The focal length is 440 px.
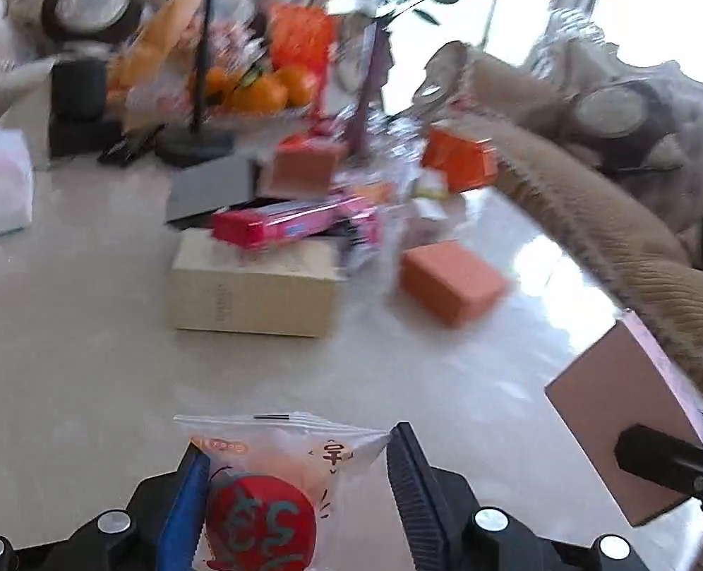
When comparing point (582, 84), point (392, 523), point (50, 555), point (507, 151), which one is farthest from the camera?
point (582, 84)

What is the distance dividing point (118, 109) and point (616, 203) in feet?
3.54

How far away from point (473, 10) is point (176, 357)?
3.38 metres

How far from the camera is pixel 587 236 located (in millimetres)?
897

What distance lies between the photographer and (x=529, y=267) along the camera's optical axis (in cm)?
45.1

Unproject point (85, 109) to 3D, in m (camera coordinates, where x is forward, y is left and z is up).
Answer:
(0.430, 0.316, 0.230)

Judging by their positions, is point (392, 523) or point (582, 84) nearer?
point (392, 523)

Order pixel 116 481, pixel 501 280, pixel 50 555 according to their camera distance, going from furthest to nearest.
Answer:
1. pixel 501 280
2. pixel 116 481
3. pixel 50 555

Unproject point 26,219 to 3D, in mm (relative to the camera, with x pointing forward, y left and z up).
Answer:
(300, 280, 67)

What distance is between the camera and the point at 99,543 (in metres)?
0.06

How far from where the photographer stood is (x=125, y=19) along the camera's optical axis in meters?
1.31

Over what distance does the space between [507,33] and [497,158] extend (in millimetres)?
2458

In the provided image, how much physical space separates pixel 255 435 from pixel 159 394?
142 millimetres

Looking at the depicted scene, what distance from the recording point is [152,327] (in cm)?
24.6

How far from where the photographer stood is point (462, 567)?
0.06 metres

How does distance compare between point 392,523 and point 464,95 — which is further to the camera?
point 464,95

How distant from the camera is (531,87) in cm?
143.0

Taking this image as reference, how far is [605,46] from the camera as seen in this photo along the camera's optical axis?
1471mm

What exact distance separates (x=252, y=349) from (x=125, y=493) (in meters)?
0.12

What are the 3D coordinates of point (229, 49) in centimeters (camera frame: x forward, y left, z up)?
(75.4, 22.5, 47.9)

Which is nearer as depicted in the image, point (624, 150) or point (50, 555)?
point (50, 555)

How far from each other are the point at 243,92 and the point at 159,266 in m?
0.34

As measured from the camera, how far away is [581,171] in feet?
3.55
